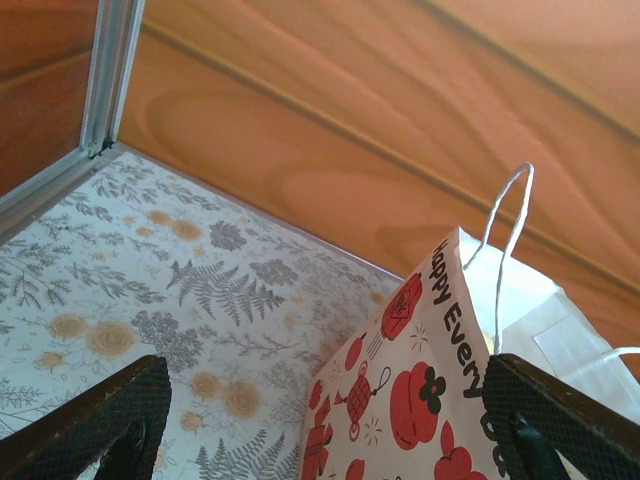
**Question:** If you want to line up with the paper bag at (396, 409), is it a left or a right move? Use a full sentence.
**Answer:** Relative to the end effector, the paper bag at (396, 409) falls on the right.

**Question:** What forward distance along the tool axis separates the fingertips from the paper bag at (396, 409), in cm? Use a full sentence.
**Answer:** The approach-axis offset between the TCP and the paper bag at (396, 409) is 12 centimetres.

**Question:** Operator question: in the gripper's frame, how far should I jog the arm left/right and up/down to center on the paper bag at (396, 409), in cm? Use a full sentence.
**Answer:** The sideways and vertical offset from the gripper's axis to the paper bag at (396, 409) is 5 centimetres right and 16 centimetres down.

